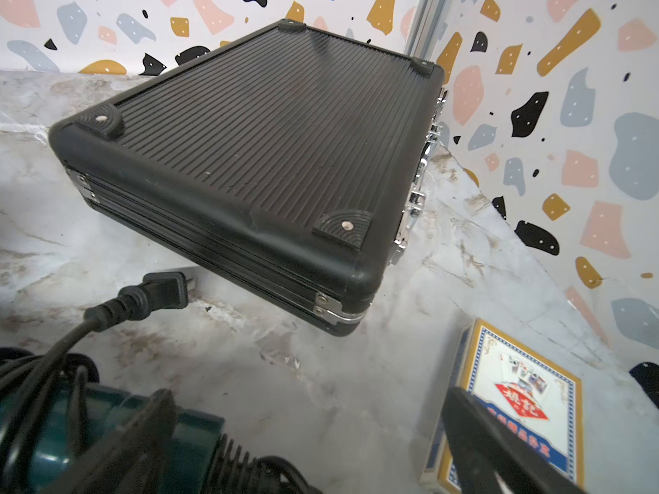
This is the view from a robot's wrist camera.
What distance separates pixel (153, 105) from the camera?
17.3 centimeters.

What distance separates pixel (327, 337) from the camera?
16.6 centimeters.

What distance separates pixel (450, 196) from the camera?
27.3 centimeters.

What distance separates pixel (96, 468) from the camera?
5.9 centimeters.

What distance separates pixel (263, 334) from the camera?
16.0 centimeters.

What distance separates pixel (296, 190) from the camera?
14.7 centimeters.

